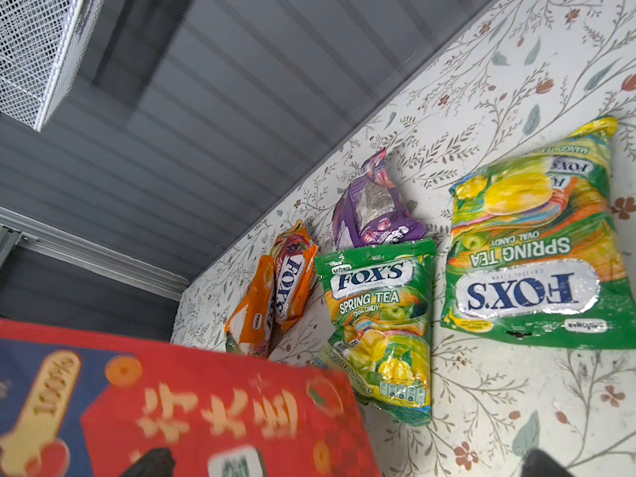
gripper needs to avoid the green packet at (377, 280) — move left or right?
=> left
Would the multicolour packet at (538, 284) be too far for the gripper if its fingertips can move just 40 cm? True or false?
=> false
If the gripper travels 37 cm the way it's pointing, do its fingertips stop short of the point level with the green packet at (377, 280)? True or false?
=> false
